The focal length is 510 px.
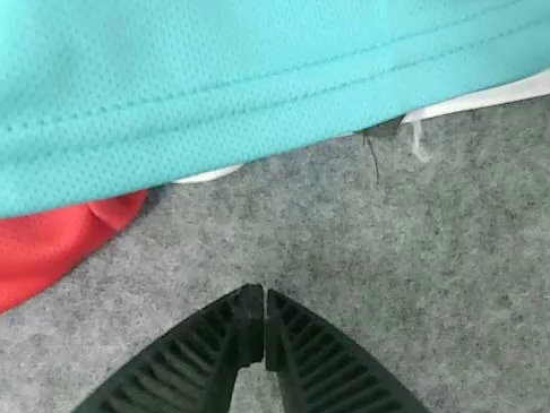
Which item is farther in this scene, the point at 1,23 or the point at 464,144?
the point at 464,144

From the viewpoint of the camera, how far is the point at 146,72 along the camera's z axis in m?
0.10

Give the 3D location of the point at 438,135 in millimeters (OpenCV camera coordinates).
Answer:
(44, -19, 136)

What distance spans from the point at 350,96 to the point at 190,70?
0.04 m

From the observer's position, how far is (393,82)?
0.12 m

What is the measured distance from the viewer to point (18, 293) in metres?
0.13

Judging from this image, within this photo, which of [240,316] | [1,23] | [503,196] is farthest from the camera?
[503,196]

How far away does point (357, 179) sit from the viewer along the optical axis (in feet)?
0.45

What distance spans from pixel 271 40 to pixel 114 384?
7.3 centimetres

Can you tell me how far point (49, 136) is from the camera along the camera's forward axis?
0.303ft

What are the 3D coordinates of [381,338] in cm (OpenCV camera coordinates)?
(2.8, 3.5, 13.2)

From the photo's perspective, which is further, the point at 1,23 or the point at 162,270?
the point at 162,270

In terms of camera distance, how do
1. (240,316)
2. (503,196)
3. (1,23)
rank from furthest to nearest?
(503,196), (240,316), (1,23)

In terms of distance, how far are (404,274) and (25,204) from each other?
9.0 cm

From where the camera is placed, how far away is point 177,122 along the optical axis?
0.10 meters

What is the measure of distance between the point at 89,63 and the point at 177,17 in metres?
0.02

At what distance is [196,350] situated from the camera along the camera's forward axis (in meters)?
0.10

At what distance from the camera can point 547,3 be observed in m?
0.12

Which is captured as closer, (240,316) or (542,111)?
(240,316)

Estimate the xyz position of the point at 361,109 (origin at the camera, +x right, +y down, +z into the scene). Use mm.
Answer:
(19, -22, 114)

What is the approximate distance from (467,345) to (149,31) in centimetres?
10.6

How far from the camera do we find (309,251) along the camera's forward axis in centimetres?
13.5

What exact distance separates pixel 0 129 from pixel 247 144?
0.04 metres
